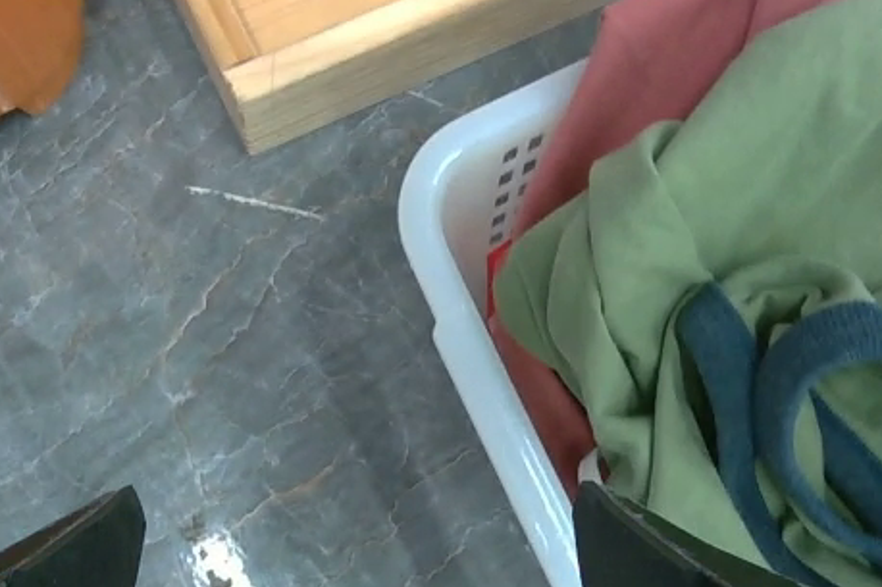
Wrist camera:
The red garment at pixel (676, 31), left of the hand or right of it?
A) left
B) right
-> B) right
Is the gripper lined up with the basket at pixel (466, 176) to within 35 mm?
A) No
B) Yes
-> A) No
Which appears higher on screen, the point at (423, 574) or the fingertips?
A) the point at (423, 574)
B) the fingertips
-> B) the fingertips
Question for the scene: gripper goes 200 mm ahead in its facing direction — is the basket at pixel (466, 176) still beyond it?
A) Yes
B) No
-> B) No
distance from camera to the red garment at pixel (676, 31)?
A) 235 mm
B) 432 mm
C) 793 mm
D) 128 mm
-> A) 235 mm
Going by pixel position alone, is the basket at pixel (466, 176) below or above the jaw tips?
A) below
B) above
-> B) above
